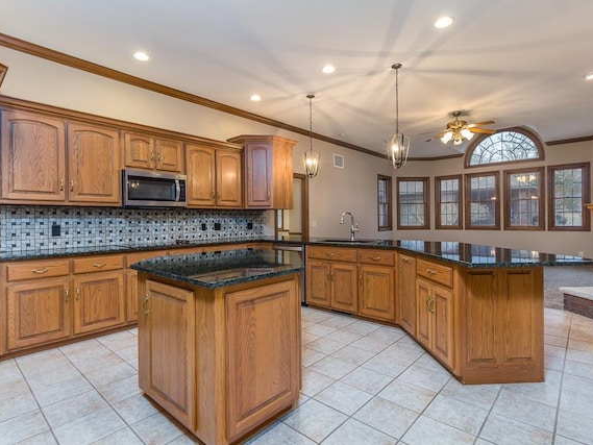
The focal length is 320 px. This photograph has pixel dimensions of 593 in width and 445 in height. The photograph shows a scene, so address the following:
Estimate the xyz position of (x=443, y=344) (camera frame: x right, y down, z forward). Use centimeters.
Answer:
(113, 94, 249)

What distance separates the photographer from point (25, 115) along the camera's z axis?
9.47 feet

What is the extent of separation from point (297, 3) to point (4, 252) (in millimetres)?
3438

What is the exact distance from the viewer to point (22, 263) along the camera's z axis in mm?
2758

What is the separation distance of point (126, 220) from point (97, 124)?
3.70ft

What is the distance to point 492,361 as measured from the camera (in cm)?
230

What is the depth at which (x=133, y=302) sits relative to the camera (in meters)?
3.42

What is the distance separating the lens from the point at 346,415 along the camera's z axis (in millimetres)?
1931

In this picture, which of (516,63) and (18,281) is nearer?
(18,281)

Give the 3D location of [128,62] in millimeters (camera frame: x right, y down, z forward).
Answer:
(-1799, -1722, 3482)

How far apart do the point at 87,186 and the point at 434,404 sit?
3561 mm

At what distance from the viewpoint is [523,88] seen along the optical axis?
4375 mm

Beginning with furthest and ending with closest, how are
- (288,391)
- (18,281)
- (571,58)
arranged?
(571,58) > (18,281) > (288,391)

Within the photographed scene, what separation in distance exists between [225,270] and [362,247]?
2165mm

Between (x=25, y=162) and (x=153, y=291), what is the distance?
6.83 ft

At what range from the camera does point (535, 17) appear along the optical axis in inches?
109

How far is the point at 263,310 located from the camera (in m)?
1.76

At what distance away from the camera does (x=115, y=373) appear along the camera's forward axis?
248 centimetres

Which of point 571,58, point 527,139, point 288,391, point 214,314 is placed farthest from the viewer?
point 527,139

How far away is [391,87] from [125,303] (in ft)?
13.4

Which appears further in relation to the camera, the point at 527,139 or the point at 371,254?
the point at 527,139

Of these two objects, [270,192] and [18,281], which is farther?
[270,192]

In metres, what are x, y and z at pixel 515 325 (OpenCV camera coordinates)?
(1.55, 0.73, 2.29)
